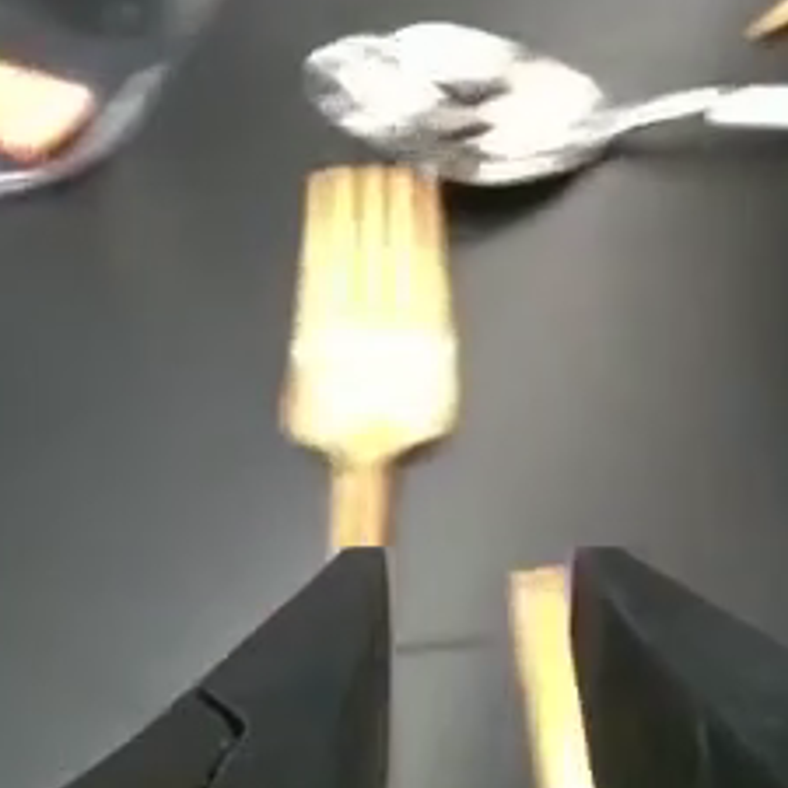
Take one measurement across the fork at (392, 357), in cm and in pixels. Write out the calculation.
Actual span: about 2.9 cm
Edge pixels: (288, 357), (457, 357)
Apparent span = 457 - 288 = 169 px
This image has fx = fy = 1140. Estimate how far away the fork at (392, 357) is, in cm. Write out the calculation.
Depth = focal length * actual span / apparent span = 1140 * 2.9 / 169 = 19.6 cm
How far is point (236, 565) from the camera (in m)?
0.182
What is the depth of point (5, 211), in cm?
22.1
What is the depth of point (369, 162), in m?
0.219
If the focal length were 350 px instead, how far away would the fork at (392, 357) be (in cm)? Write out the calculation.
Depth = focal length * actual span / apparent span = 350 * 2.9 / 169 = 6.0 cm
